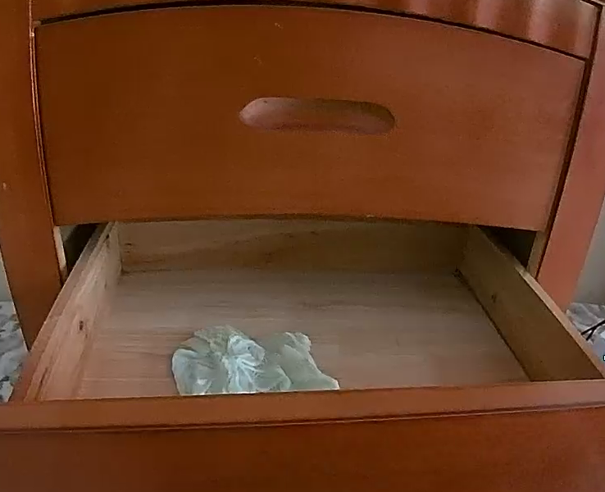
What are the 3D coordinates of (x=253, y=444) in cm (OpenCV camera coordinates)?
(-2.0, 7.6, 18.4)

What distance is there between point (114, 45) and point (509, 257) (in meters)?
0.35

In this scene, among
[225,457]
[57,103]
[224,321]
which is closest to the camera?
[225,457]

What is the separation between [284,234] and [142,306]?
0.490 ft

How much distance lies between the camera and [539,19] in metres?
0.30

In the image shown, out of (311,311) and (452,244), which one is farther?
(452,244)

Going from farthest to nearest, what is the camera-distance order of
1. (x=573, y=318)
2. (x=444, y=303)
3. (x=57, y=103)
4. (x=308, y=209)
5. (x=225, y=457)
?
(x=573, y=318)
(x=444, y=303)
(x=308, y=209)
(x=57, y=103)
(x=225, y=457)

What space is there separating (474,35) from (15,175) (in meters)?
0.32

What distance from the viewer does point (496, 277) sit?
429 mm

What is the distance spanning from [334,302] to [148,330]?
16.2 centimetres

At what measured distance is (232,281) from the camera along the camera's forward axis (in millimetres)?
462

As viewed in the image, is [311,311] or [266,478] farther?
[311,311]

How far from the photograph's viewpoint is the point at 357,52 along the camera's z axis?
12.20 inches

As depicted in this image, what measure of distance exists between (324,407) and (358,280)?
11.70 inches

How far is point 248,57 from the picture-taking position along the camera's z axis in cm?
30.5

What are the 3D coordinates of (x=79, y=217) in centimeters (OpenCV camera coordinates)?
(-15.7, -2.7, 33.6)

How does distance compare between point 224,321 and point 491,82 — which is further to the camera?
point 224,321

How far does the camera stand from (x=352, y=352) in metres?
0.38

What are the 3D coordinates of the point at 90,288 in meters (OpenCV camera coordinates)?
(-0.163, 0.025, 0.363)

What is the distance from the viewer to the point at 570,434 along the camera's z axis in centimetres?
20.6

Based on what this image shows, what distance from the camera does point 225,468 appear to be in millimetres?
188

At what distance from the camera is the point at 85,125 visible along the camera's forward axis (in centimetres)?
30.9

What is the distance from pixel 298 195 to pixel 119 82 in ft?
0.47
